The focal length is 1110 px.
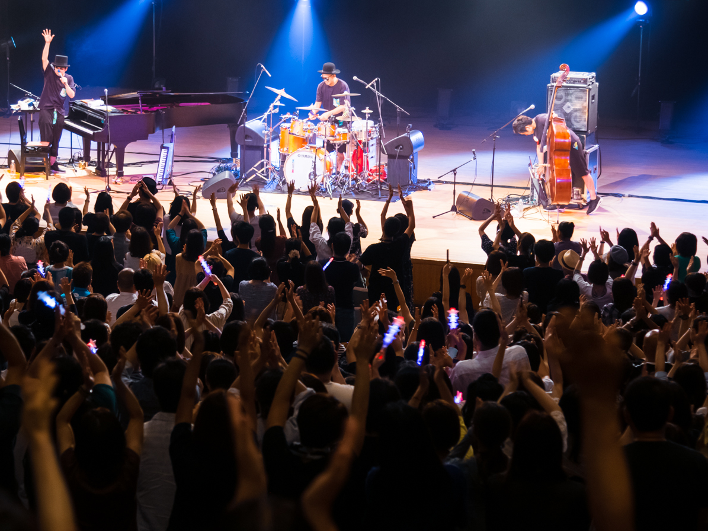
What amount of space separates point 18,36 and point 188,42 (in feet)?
9.57

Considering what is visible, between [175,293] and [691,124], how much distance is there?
13.6m

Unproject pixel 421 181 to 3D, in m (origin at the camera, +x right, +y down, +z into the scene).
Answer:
(0.75, -0.95, 12.54)

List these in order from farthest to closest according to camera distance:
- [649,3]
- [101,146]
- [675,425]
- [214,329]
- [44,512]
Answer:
[649,3] > [101,146] > [214,329] > [675,425] > [44,512]

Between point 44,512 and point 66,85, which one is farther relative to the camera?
point 66,85

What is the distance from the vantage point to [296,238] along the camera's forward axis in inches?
275

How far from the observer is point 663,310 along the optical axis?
19.4 ft

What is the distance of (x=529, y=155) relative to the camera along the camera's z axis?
15.1 m

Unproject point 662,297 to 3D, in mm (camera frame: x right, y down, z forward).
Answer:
(1779, 187, 6553)

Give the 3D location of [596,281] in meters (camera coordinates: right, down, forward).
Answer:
(1.37, 0.09, 6.38)

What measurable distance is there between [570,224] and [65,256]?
3.07 m

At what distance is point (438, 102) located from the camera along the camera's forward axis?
61.2 ft

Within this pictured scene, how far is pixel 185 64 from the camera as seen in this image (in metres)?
19.4

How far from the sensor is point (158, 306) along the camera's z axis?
197 inches

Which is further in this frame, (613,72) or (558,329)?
(613,72)

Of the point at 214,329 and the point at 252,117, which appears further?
the point at 252,117

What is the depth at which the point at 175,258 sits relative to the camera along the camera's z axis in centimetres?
724

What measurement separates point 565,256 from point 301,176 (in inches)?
198

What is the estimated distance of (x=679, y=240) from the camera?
7.07 meters

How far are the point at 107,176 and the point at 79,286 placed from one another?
21.4 ft

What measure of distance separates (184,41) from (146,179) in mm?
11507

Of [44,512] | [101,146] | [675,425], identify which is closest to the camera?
[44,512]

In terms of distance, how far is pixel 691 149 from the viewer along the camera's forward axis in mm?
16102
